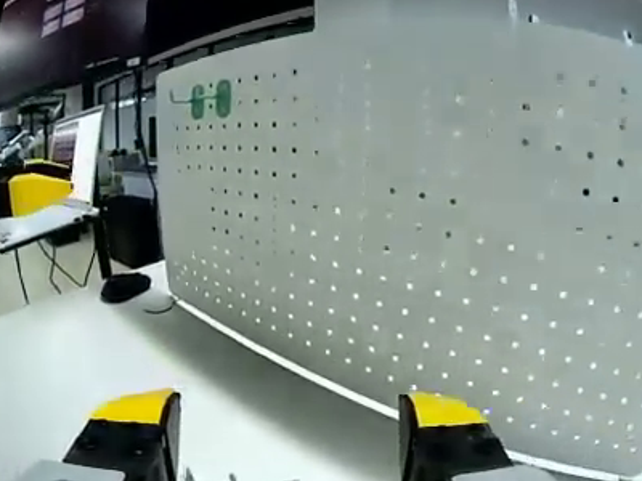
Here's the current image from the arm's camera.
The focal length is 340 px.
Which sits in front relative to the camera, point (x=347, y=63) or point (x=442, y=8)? Point (x=347, y=63).
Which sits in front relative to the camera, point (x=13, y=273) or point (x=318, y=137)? Point (x=318, y=137).
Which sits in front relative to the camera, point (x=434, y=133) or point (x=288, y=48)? Point (x=434, y=133).
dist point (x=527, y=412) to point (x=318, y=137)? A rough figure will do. 13 in.
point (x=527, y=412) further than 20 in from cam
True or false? False.
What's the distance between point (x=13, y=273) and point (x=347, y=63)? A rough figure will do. 130 in.
